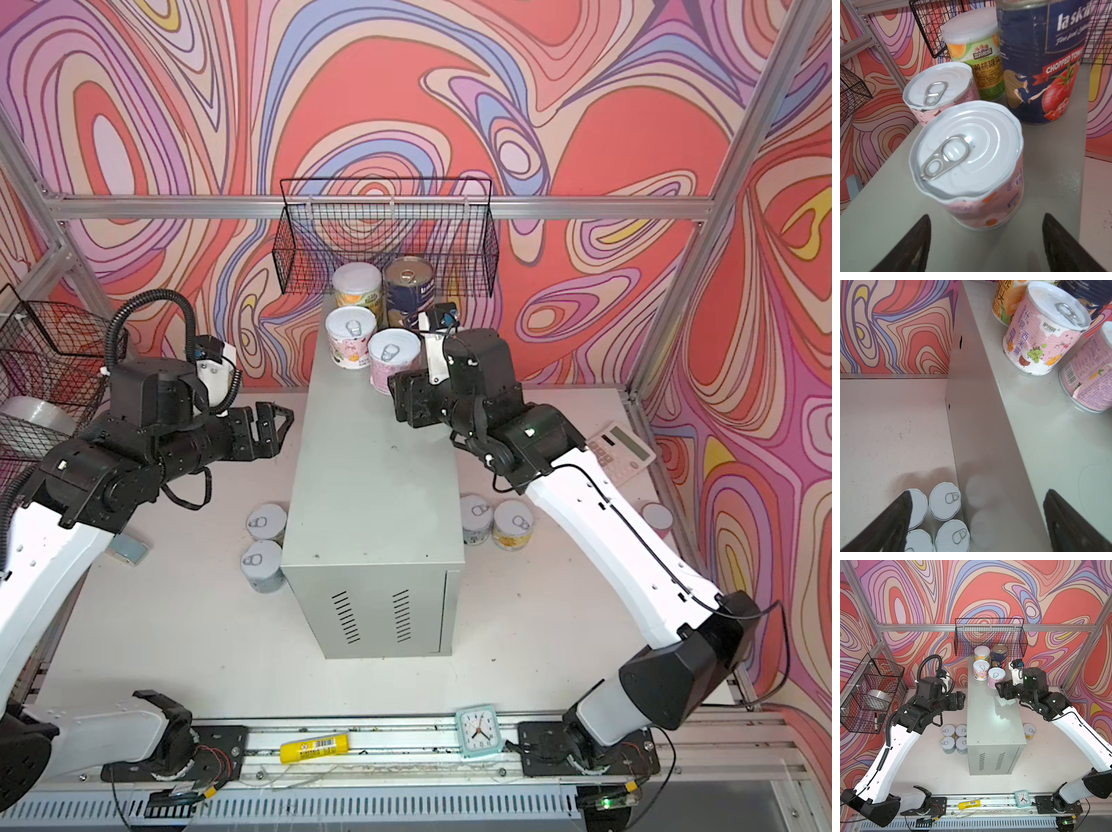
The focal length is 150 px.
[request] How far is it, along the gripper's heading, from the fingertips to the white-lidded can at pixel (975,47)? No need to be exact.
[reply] 0.13 metres
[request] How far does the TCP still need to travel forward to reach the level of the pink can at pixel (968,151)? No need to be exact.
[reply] 0.02 metres
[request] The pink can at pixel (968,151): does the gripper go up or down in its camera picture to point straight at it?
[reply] up
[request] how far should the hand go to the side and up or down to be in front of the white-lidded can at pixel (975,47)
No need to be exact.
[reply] left: 0.01 metres, up: 0.09 metres
